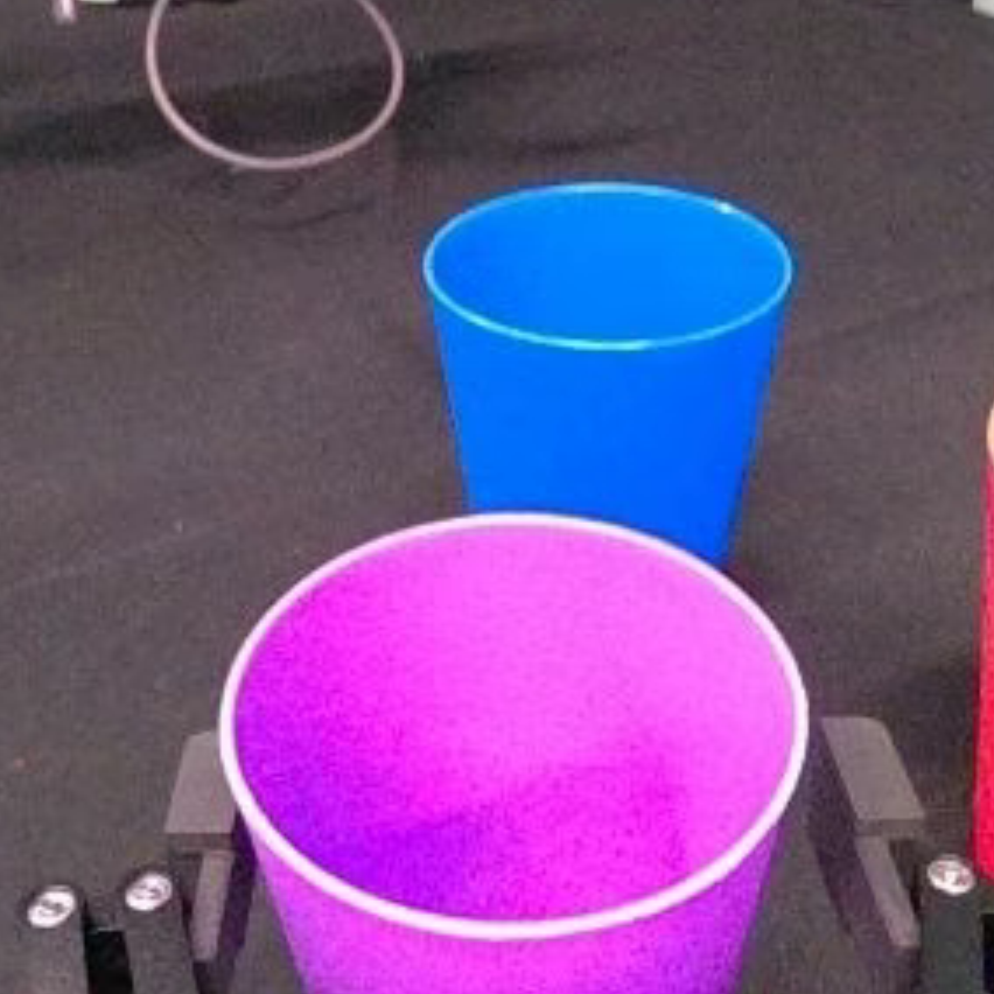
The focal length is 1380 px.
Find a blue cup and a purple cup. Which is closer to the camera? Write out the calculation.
Blue cup: at (547, 344), depth ≈ 21.7 cm
Purple cup: at (516, 729), depth ≈ 19.2 cm
Depths: 19.2 < 21.7
Answer: purple cup
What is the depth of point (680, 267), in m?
0.269
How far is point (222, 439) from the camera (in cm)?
34.5
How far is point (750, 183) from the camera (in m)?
0.470
